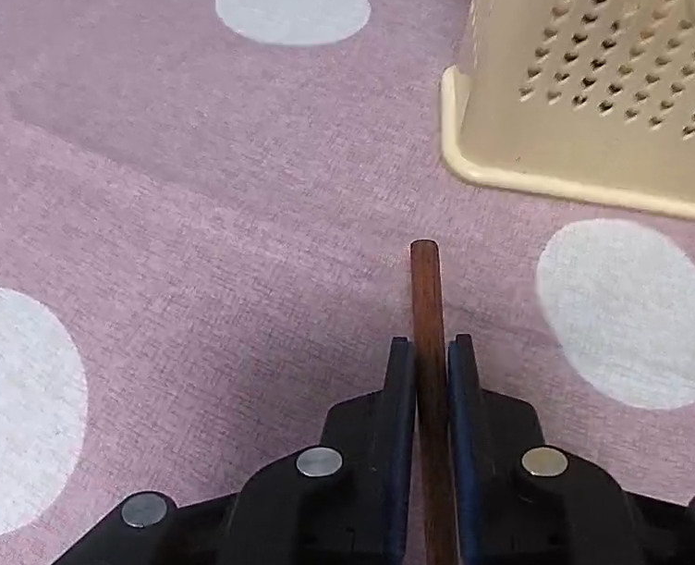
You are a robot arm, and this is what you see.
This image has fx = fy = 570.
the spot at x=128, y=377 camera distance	5 inches
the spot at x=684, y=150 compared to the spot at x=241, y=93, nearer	the spot at x=684, y=150
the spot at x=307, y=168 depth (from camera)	7 inches
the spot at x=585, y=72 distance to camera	6 inches
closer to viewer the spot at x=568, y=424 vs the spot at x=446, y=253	the spot at x=568, y=424
